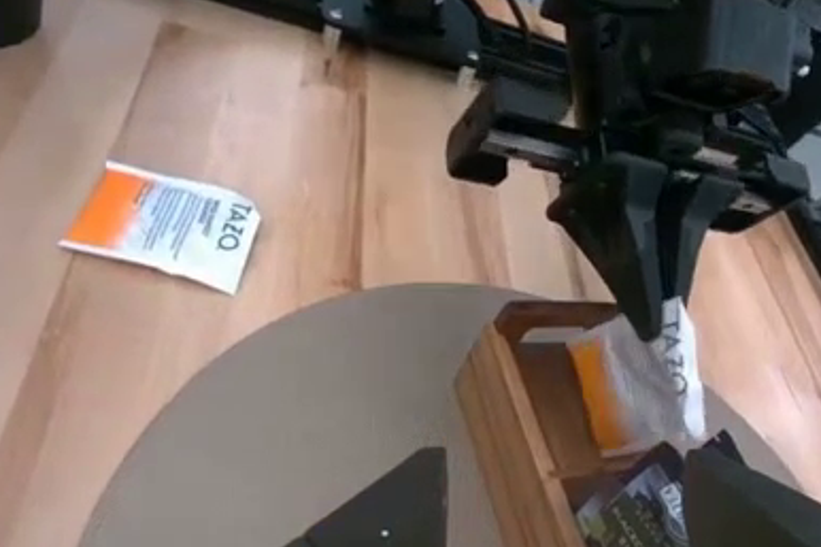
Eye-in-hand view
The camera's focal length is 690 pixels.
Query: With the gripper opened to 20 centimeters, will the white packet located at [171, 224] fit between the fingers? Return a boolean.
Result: true
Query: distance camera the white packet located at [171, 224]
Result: Maybe 13.8 inches.
